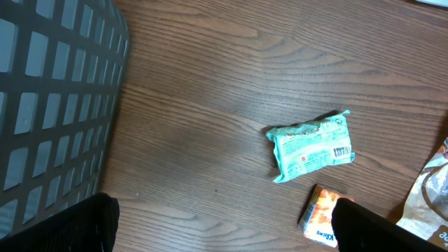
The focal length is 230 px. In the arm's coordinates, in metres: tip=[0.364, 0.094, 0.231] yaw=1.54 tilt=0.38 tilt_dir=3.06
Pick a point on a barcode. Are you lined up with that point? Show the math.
Barcode: at (341, 151)
Going straight down, the gripper lands at: (220, 136)
Gap right in the picture ≈ 0.170 m
Gap up in the picture ≈ -0.017 m
Picture right, in the arm's axes = (cos(yaw), sin(yaw)) = (cos(1.54), sin(1.54)) = (0.031, 1.000)
Picture up, in the arm's axes = (-sin(yaw), cos(yaw)) = (-1.000, 0.031)
Move = gap right * picture right + gap up * picture up = 0.170 * (0.031, 1.000) + (-0.017) * (-1.000, 0.031) = (0.022, 0.169) m
Goal = tip + move = (0.364, 0.094) + (0.022, 0.169) = (0.386, 0.263) m
Distance to move = sqrt(0.022^2 + 0.169^2) = 0.170 m
Lined up (within 0.02 m)? 0.170 >= 0.02, so no
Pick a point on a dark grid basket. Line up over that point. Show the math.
Dark grid basket: at (66, 45)
Going straight down, the gripper lands at: (220, 136)
Gap right in the picture ≈ -0.112 m
Gap up in the picture ≈ 0.085 m
Picture right, in the arm's axes = (cos(yaw), sin(yaw)) = (cos(1.54), sin(1.54)) = (0.031, 1.000)
Picture up, in the arm's axes = (-sin(yaw), cos(yaw)) = (-1.000, 0.031)
Move = gap right * picture right + gap up * picture up = -0.112 * (0.031, 1.000) + 0.085 * (-1.000, 0.031) = (-0.088, -0.109) m
Goal = tip + move = (0.364, 0.094) + (-0.088, -0.109) = (0.276, -0.015) m
Distance to move = sqrt((-0.088)^2 + (-0.109)^2) = 0.140 m
Lined up before moving (within 0.02 m)? 0.140 >= 0.02, so no
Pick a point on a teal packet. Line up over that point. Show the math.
Teal packet: at (313, 143)
Going straight down, the gripper lands at: (220, 136)
Gap right in the picture ≈ 0.126 m
Gap up in the picture ≈ -0.005 m
Picture right, in the arm's axes = (cos(yaw), sin(yaw)) = (cos(1.54), sin(1.54)) = (0.031, 1.000)
Picture up, in the arm's axes = (-sin(yaw), cos(yaw)) = (-1.000, 0.031)
Move = gap right * picture right + gap up * picture up = 0.126 * (0.031, 1.000) + (-0.005) * (-1.000, 0.031) = (0.009, 0.126) m
Goal = tip + move = (0.364, 0.094) + (0.009, 0.126) = (0.373, 0.220) m
Distance to move = sqrt(0.009^2 + 0.126^2) = 0.126 m
Lined up before moving (within 0.02 m)? 0.126 >= 0.02, so no
